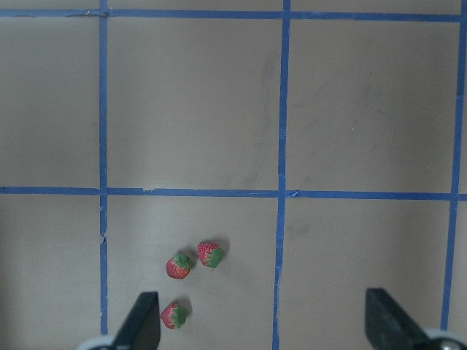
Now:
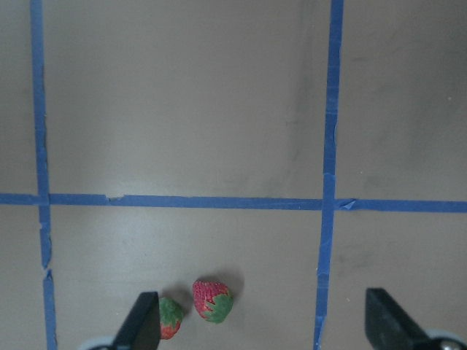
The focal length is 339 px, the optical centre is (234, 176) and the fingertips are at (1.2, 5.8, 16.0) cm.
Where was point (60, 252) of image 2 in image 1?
[112, 226]
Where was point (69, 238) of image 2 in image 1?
[119, 217]
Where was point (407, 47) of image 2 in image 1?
[326, 99]
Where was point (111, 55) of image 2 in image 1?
[148, 102]
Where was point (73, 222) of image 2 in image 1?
[121, 206]
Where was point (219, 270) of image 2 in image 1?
[214, 236]
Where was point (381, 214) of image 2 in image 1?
[315, 199]
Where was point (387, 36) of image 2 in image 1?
[314, 92]
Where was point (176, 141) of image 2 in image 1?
[188, 154]
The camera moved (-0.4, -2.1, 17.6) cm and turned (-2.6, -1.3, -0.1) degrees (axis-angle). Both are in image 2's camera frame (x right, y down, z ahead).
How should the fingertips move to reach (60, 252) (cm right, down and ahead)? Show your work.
In image 1: (112, 226)
Lens distortion: small
With the camera's turn undone = (112, 226) rotated by (2.6, 1.3, 0.1) degrees = (121, 210)
Disparity in x = 121 - 60 = 61 px
Pixels from centre = 121 - 234 = -113 px
Depth = (focal length * move right - pixels from centre * move ahead) / disparity = (339 * (-0.4) - (-113) * 17.6) / 61 = (-135.6 - (-1988.8)) / 61 = 1853.2 / 61 = 30.4 cm
Right of the camera = (x - centre x) * depth / focal length = (60 - 234) * 30.4 / 339 = -15.6 cm
Down from the camera = (y - centre y) * depth / focal length = (252 - 176) * 30.4 / 339 = 6.8 cm
From the fingertips = (right, down, depth) - fingertips = (-15.6, 6.8, 30.4) - (1.2, 5.8, 16.0) = (-16.8, 1.0, 14.4) cm
If I closed now, would that point be between the fingertips? no
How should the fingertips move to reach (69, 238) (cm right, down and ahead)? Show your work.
In image 1: (119, 217)
Lens distortion: small
With the camera's turn undone = (119, 217) rotated by (2.6, 1.3, 0.1) degrees = (128, 201)
Disparity in x = 128 - 69 = 59 px
Pixels from centre = 128 - 234 = -106 px
Depth = (focal length * move right - pixels from centre * move ahead) / disparity = (339 * (-0.4) - (-106) * 17.6) / 59 = (-135.6 - (-1865.6)) / 59 = 1730 / 59 = 29.3 cm
Right of the camera = (x - centre x) * depth / focal length = (69 - 234) * 29.3 / 339 = -14.3 cm
Down from the camera = (y - centre y) * depth / focal length = (238 - 176) * 29.3 / 339 = 5.4 cm
From the fingertips = (right, down, depth) - fingertips = (-14.3, 5.4, 29.3) - (1.2, 5.8, 16.0) = (-15.5, -0.4, 13.3) cm
If I closed now, would that point be between the fingertips? no
